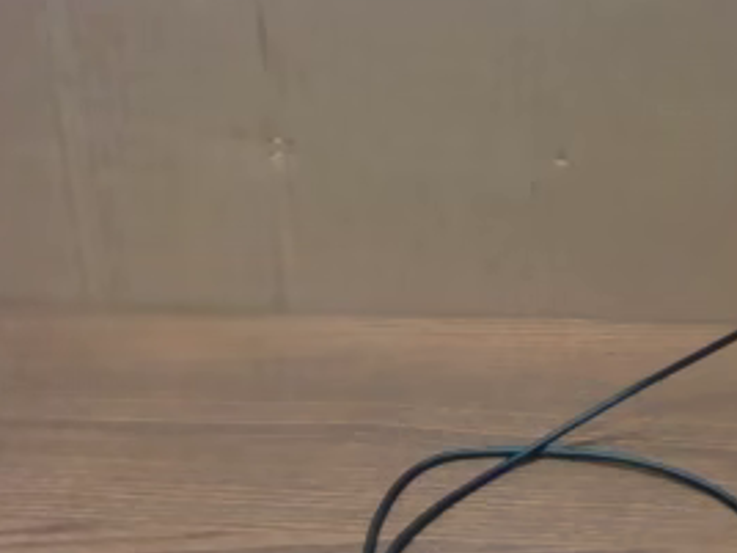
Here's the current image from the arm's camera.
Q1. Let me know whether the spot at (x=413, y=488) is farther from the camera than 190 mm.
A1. yes

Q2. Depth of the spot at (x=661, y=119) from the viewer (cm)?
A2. 57.0 cm

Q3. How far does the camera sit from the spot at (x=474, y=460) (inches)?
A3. 18.2 in

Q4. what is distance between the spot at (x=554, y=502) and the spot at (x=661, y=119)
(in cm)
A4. 27.7 cm

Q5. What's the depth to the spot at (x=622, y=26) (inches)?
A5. 21.9 in

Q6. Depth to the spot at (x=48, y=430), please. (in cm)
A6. 52.1 cm

